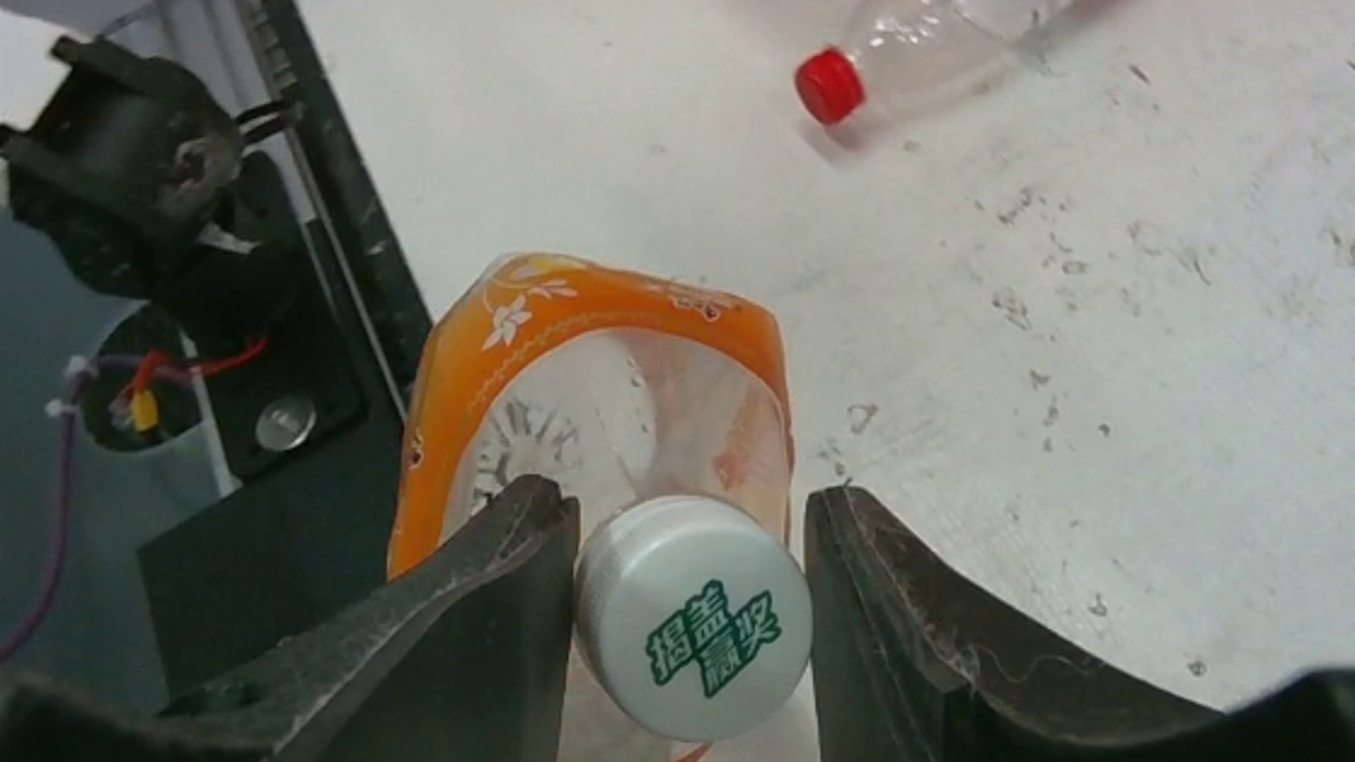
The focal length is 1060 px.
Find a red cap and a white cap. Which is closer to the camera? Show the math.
Red cap: pixel (828, 81), depth ≈ 47.1 cm
White cap: pixel (693, 596), depth ≈ 12.9 cm
Comparison: 12.9 < 47.1
Closer: white cap
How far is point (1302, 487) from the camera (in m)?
0.379
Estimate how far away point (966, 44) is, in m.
0.478
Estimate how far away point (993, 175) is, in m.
0.475
